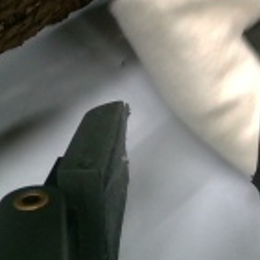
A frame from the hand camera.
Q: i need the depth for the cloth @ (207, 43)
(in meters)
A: Estimated at 0.108 m.
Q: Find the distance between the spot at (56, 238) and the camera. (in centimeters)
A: 6.0 cm, roughly.
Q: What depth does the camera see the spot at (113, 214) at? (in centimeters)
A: Somewhere near 7.8 cm.
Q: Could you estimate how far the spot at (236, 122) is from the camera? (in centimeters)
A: Somewhere near 11.1 cm.
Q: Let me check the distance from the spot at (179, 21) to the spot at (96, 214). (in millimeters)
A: About 58 mm apart.
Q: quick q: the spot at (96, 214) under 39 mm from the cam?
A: no
